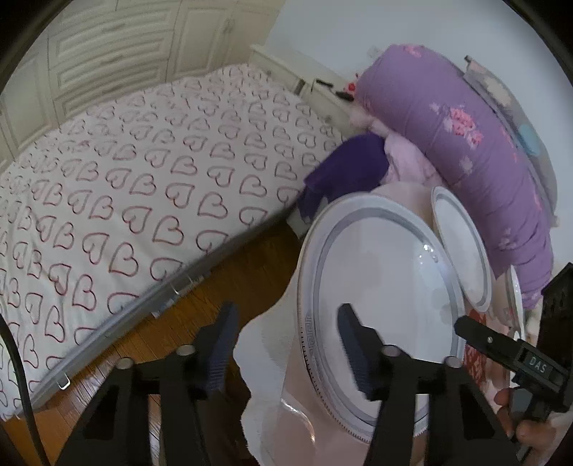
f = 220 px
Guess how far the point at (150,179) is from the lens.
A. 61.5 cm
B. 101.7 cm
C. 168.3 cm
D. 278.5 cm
A
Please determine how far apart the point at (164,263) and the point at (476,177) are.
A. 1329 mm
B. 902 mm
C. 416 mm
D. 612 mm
B
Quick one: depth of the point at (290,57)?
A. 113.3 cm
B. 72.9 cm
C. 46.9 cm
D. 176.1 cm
A
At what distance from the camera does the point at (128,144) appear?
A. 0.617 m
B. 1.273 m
A
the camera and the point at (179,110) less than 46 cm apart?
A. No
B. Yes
A
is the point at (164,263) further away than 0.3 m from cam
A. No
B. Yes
B
